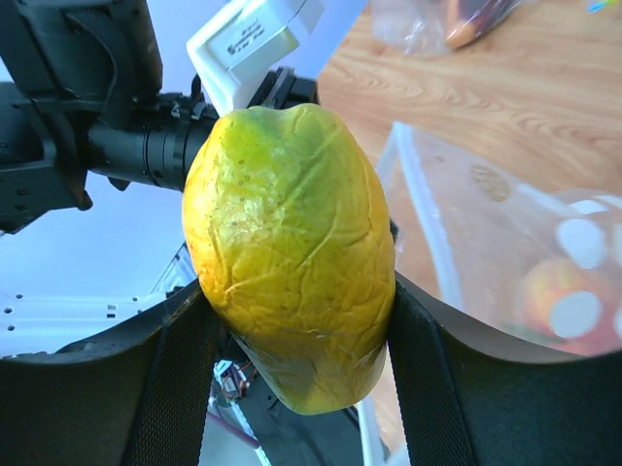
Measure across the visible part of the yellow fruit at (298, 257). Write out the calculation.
Physical span ~ 5.5 cm
Opposite edges: (199, 275), (392, 241)
Span in pixels = sqrt((392 - 199)**2 + (275 - 241)**2) = 196 px
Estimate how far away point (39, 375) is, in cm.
4.6
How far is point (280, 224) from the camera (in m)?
0.092
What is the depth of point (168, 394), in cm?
8.8
